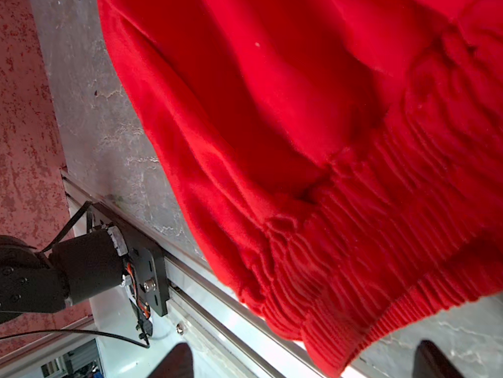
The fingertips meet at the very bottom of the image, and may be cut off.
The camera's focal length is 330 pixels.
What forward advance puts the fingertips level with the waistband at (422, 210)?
About 1.6 cm.
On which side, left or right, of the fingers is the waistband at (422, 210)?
The answer is right.
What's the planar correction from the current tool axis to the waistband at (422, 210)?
Move the gripper 3.5 cm to the right and 3.7 cm up.
